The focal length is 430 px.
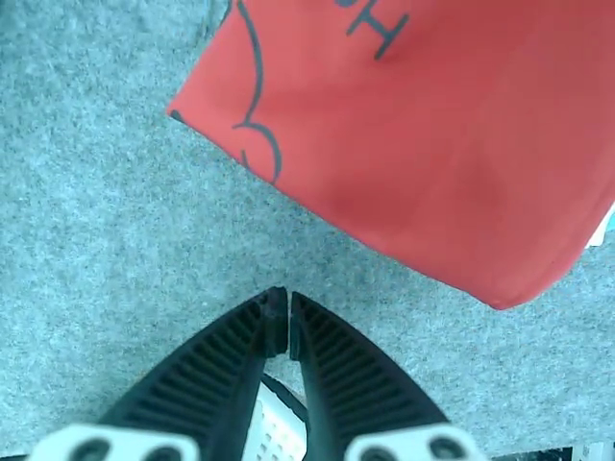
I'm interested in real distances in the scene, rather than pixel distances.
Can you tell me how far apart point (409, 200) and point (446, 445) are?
8.6 cm

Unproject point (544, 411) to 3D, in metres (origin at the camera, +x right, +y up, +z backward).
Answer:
(0.144, -0.114, -0.275)

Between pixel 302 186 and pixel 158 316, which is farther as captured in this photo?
pixel 158 316

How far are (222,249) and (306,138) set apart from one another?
0.10 metres

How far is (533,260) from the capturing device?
0.14 m

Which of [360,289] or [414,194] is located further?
[360,289]

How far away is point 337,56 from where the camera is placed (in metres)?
0.15

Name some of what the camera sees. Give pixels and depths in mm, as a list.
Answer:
- red shirt [423,144]: 143 mm

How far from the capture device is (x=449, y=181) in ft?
0.47

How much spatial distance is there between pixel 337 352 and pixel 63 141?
184 mm

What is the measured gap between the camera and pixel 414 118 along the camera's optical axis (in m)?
0.14

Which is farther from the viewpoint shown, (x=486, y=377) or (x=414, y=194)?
(x=486, y=377)

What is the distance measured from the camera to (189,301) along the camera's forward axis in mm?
244

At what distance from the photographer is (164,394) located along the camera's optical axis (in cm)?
8.6

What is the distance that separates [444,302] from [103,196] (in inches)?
7.56

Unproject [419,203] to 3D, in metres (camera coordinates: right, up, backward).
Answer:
(0.034, 0.009, -0.145)

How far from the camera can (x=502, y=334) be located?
25.4 cm

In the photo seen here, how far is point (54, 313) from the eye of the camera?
9.71 inches
